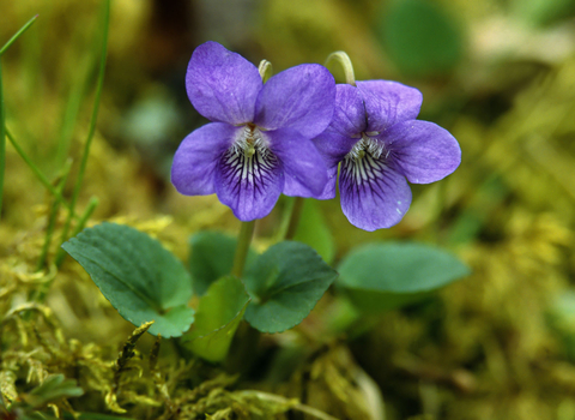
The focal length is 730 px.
Could you work out the distance between the purple violet flower seen at (253, 132) and the heart-shaped green leaf seen at (395, 274), in meters? Round it.
Answer:
0.04 m
Please work out how wide the purple violet flower seen at (253, 132) is. I need it in meters. Round it.
Answer:
0.02 m
How wide is the violet petal seen at (297, 100) where the fingers would close on it, in meters? Round it.
Answer:
0.01 m
